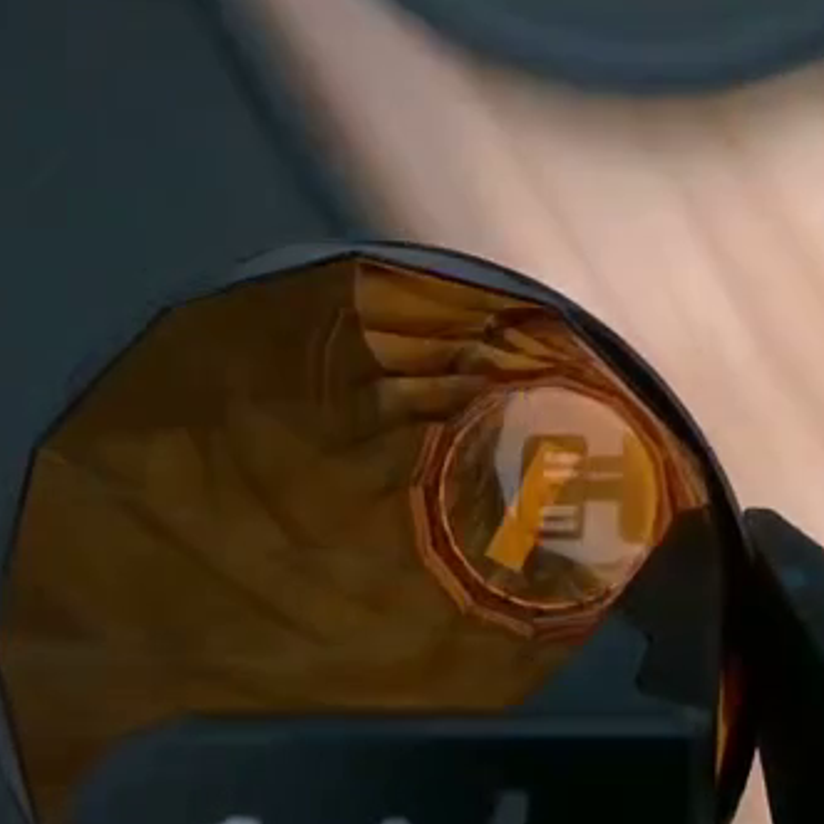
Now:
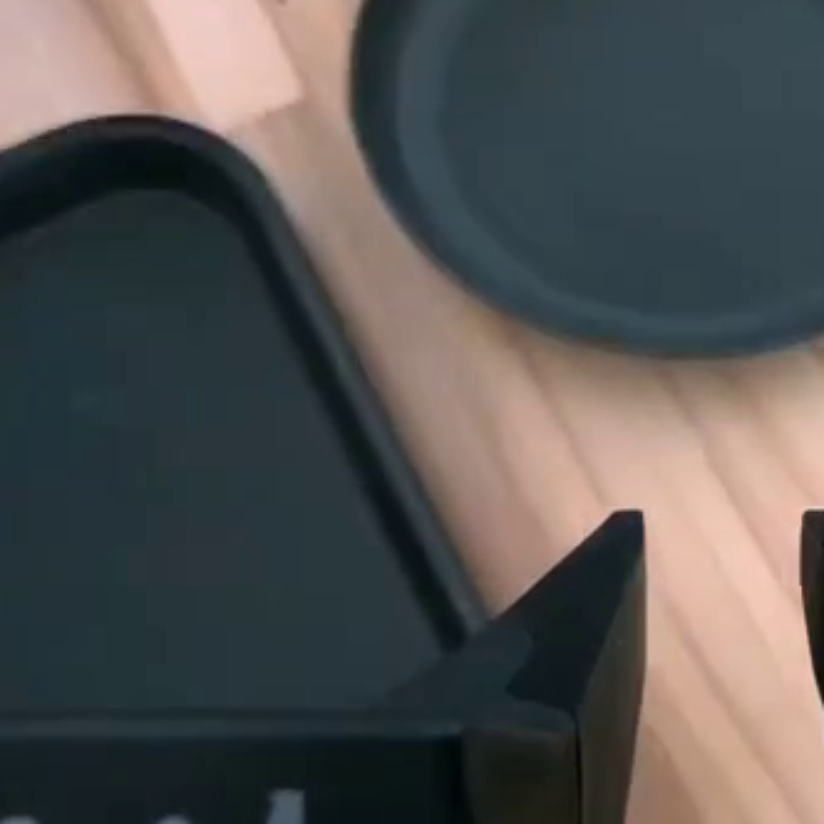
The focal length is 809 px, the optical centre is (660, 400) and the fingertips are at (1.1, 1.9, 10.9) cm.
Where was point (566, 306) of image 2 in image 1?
[529, 38]
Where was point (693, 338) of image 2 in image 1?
[666, 67]
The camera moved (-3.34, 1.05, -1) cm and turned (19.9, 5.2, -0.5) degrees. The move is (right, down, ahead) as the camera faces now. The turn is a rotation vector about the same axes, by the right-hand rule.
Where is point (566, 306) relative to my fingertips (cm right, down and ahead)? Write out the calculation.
Match in image 1: (529, 38)
Lens distortion: small
Corrected for the turn = (529, 38) rotated by (-19.9, -5.2, 0.5) degrees = (468, 336)
Shift in x = 468 - 566 = -98 px
Pixels from centre = 468 - 660 = -192 px
Depth = (focal length * move right - pixels from centre * move ahead) / shift = (809 * (-3.34) - (-192) * (-1)) / (-98) = (-2702.06 - 192) / (-98) = -2894.06 / (-98) = 29.5 cm
Right of the camera = (x - centre x) * depth / focal length = (566 - 660) * 29.5 / 809 = -3.4 cm
Down from the camera = (y - centre y) * depth / focal length = (306 - 400) * 29.5 / 809 = -3.4 cm
Offset = (right, down, depth) - fingertips = (-3.4, -3.4, 29.5) - (1.1, 1.9, 10.9) = (-4.5, -5.3, 18.6) cm
Would closing now pinch that exact spot? no
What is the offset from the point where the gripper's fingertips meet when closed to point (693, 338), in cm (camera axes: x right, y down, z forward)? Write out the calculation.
Match in image 1: (666, 67)
Lens distortion: small
Corrected for the turn = (666, 67) rotated by (-19.9, -5.2, 0.5) degrees = (596, 364)
Shift in x = 596 - 693 = -97 px
Pixels from centre = 596 - 660 = -64 px
Depth = (focal length * move right - pixels from centre * move ahead) / shift = (809 * (-3.34) - (-64) * (-1)) / (-97) = (-2702.06 - 64) / (-97) = -2766.06 / (-97) = 28.5 cm
Right of the camera = (x - centre x) * depth / focal length = (693 - 660) * 28.5 / 809 = 1.2 cm
Down from the camera = (y - centre y) * depth / focal length = (338 - 400) * 28.5 / 809 = -2.2 cm
Offset = (right, down, depth) - fingertips = (1.2, -2.2, 28.5) - (1.1, 1.9, 10.9) = (0.1, -4.1, 17.6) cm
Would closing now pinch that exact spot? no
